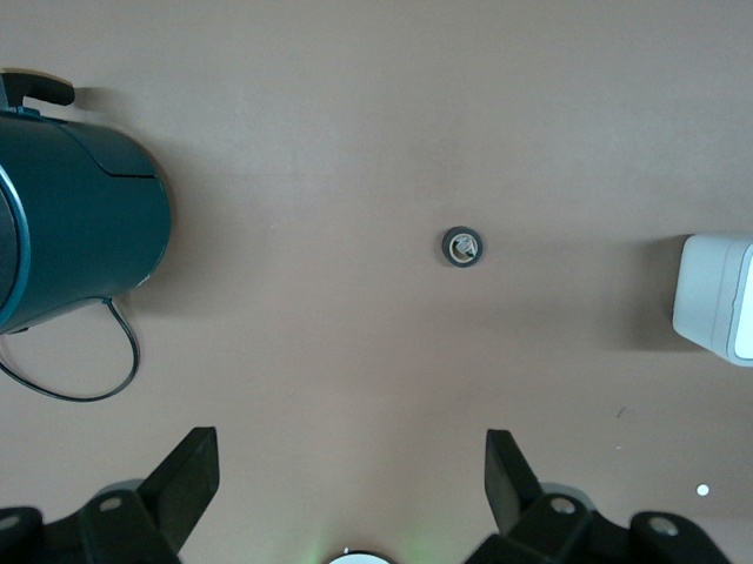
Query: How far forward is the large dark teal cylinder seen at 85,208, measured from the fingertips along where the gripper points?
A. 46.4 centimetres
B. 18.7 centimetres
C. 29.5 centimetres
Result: C.
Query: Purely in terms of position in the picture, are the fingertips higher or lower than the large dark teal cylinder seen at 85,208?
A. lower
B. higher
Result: A.
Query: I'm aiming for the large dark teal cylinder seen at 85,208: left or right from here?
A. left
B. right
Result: A.
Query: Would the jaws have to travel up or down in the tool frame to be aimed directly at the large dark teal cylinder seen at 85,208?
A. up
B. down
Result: A.
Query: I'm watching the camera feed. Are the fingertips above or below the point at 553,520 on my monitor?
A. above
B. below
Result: A.
